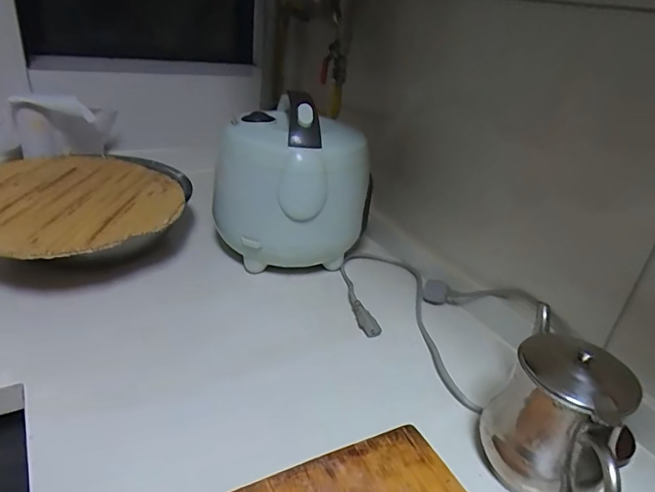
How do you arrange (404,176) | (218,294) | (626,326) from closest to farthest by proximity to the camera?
(626,326), (218,294), (404,176)

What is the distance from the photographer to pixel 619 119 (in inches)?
42.44

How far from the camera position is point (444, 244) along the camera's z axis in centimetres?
111.7

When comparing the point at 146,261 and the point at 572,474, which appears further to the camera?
the point at 146,261

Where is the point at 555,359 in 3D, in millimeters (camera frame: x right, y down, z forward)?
(225, 113, 465)

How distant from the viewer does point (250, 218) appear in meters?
0.736

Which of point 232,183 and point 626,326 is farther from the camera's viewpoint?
point 232,183

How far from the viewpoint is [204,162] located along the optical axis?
1.120 meters

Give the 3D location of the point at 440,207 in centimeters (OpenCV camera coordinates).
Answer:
(25.9, -8.9, 107.9)

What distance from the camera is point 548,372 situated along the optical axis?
0.457 m

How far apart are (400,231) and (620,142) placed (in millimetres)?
559

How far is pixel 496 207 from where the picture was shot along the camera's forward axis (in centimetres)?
110.8

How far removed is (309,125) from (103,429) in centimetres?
45.6

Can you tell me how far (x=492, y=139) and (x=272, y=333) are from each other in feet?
2.315

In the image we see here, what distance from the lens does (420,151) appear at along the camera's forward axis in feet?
3.213

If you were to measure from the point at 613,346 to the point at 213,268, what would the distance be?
570 millimetres

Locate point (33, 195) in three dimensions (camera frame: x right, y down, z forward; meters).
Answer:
(-0.448, -0.078, 0.708)

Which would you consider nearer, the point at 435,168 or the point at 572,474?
the point at 572,474

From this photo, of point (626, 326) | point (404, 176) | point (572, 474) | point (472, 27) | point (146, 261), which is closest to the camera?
point (572, 474)

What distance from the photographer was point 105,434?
1.627ft

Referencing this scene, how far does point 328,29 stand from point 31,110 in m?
0.572

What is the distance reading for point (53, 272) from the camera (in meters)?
0.723

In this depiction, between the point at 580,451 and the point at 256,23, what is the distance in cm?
97.1
